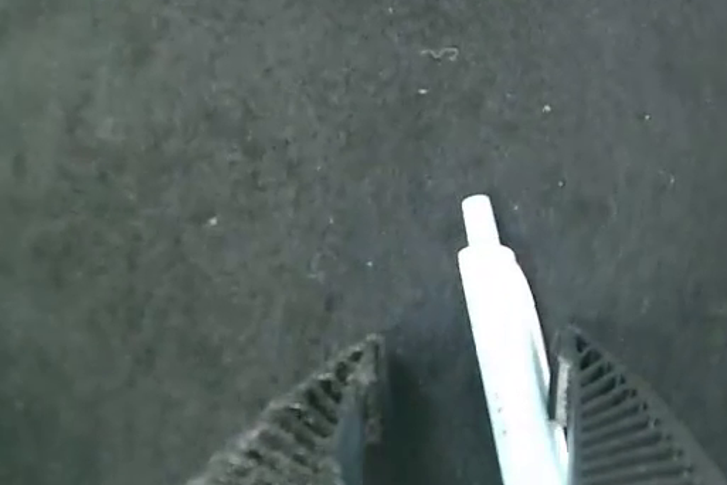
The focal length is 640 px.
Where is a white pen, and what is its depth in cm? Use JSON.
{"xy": [508, 369], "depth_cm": 12.6}
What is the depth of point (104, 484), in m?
0.122
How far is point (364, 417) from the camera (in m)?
0.113
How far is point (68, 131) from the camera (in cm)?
12.7
